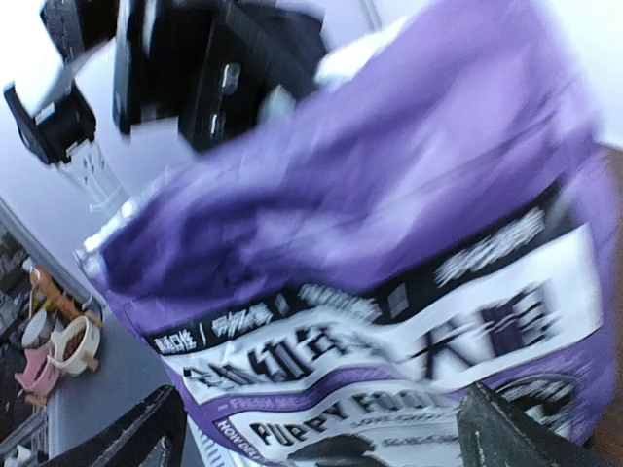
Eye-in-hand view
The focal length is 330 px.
Q1. Estimate the camera's range to the spot at pixel (73, 59). Answer in mm.
A1. Depth: 169 mm.

Q2. Who's farther from the camera here, the spot at pixel (89, 49) or the spot at pixel (88, 368)?
A2. I think the spot at pixel (88, 368).

Q3. Which is nearer in depth, the spot at pixel (94, 125) or the spot at pixel (454, 110)?
A3. That's the spot at pixel (454, 110).

Q4. Distance between the spot at pixel (73, 59) and the spot at pixel (124, 195) please
Answer in mm.
A4. Roughly 291 mm in a straight line.

